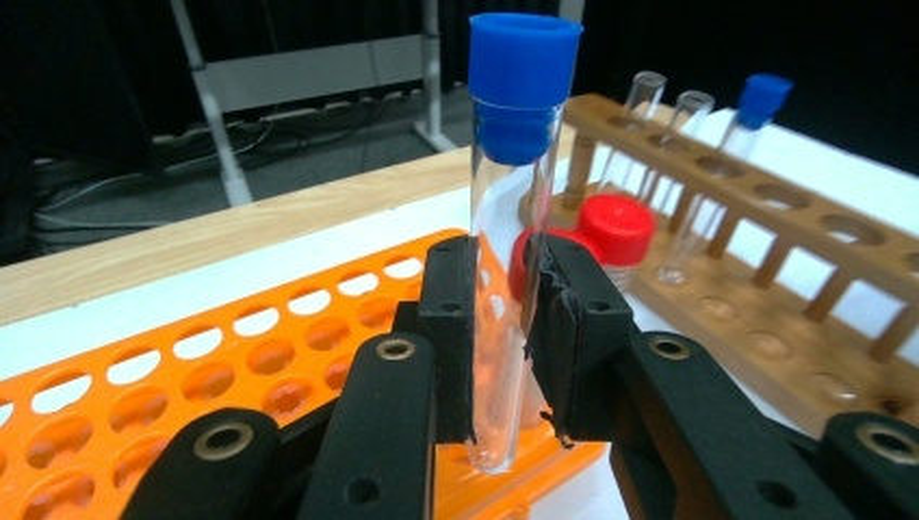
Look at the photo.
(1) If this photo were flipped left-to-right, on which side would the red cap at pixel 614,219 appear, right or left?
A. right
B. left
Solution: B
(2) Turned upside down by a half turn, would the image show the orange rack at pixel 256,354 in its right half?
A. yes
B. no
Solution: A
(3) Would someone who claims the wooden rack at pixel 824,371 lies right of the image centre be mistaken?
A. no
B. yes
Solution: A
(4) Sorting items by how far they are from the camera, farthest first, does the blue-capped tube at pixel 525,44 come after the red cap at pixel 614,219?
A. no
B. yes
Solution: B
